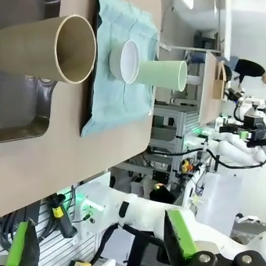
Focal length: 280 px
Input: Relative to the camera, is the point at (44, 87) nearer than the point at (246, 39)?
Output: yes
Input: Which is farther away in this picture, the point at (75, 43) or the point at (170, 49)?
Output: the point at (170, 49)
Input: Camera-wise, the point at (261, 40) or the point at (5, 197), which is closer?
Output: the point at (5, 197)
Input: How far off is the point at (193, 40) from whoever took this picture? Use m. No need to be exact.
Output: 5.2m
